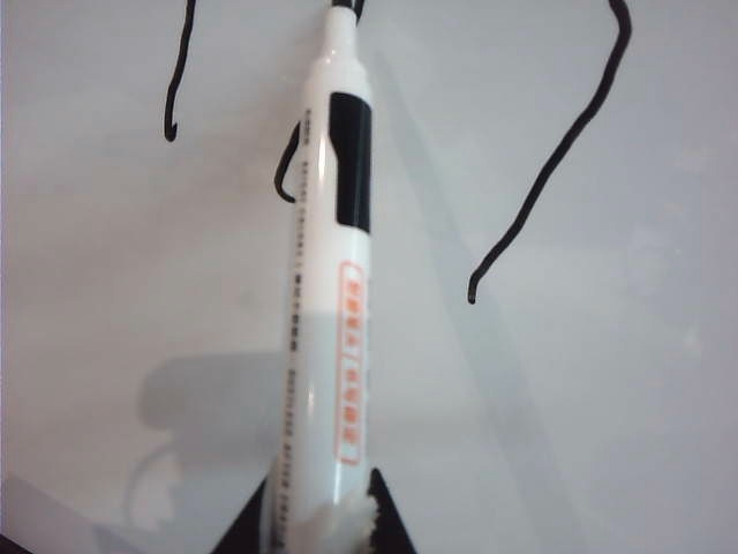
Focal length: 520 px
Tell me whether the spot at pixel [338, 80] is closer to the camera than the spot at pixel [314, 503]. no
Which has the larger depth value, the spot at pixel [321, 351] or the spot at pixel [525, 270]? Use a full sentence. Between the spot at pixel [321, 351] and the spot at pixel [525, 270], the object deeper in the scene is the spot at pixel [525, 270].
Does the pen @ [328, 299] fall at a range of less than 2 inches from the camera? no
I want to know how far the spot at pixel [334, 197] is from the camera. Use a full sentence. The spot at pixel [334, 197] lies at roughly 3.9 inches from the camera.
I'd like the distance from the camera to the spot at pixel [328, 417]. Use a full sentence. From the lens, the spot at pixel [328, 417] is about 3.4 inches away.
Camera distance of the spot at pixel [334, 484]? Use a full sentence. The camera depth at the spot at pixel [334, 484] is 3.3 inches.
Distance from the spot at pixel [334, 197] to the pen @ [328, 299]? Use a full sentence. The Euclidean distance from the pen @ [328, 299] to the spot at pixel [334, 197] measures 0.8 inches.
